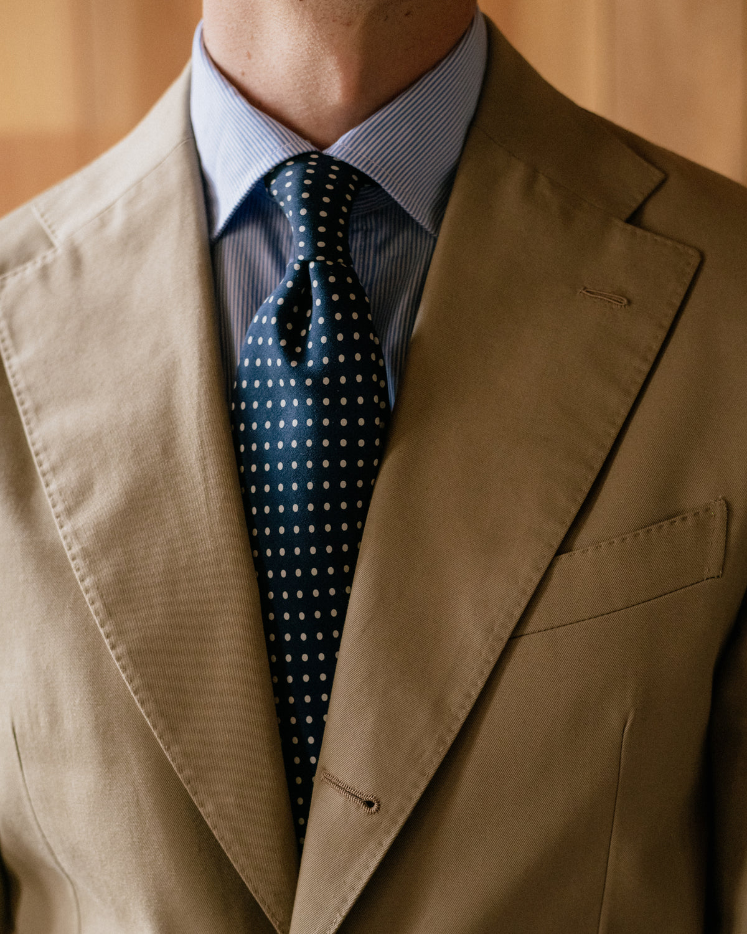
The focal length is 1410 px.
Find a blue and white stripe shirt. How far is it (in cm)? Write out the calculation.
Location: (378, 209)
Edges: (213, 257), (476, 103)
Apparent size = sqrt((476 - 213)^2 + (257 - 103)^2) = 305 px
Actual size ≈ 14.7 cm
Depth = focal length * actual size / apparent size = 1410 * 14.7 / 305 = 68.0 cm
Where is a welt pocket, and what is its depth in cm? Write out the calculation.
Location: (629, 570)
Edges: (513, 633), (726, 528)
Apparent size = sqrt((726 - 513)^2 + (633 - 528)^2) = 237 px
Actual size ≈ 10.3 cm
Depth = focal length * actual size / apparent size = 1410 * 10.3 / 237 = 61.3 cm
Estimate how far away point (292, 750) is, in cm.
62.2
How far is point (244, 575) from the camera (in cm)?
61.4
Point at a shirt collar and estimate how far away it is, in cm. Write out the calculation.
Location: (373, 145)
Edges: (199, 147), (470, 119)
Apparent size = sqrt((470 - 199)^2 + (147 - 119)^2) = 272 px
Actual size ≈ 13.1 cm
Depth = focal length * actual size / apparent size = 1410 * 13.1 / 272 = 67.9 cm
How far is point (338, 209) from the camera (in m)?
0.653
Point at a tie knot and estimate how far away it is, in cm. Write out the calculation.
Location: (317, 203)
Edges: (304, 153), (330, 261)
Apparent size = sqrt((330 - 304)^2 + (261 - 153)^2) = 111 px
Actual size ≈ 5.2 cm
Depth = focal length * actual size / apparent size = 1410 * 5.2 / 111 = 66.1 cm
